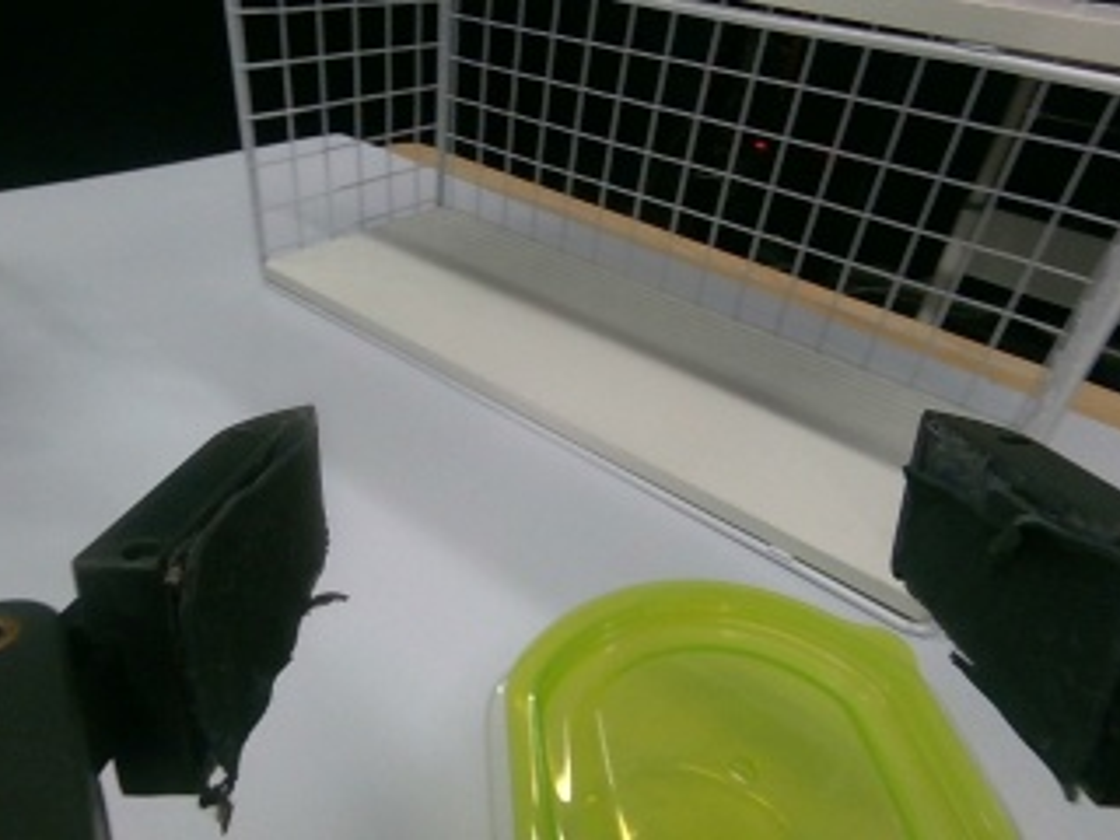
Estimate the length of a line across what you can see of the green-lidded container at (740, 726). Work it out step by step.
Physical span ~ 10.3 cm
Opposite edges: (505, 710), (939, 710)
Apparent span = 939 - 505 = 434 px
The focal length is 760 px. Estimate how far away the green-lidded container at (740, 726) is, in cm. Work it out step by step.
Depth = focal length * physical span / apparent span = 760 * 10.3 / 434 = 18.0 cm
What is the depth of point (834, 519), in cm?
31.0
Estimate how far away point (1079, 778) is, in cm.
6.8
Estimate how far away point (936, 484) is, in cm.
8.8
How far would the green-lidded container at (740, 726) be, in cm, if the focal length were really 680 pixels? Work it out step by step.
Depth = focal length * physical span / apparent span = 680 * 10.3 / 434 = 16.1 cm
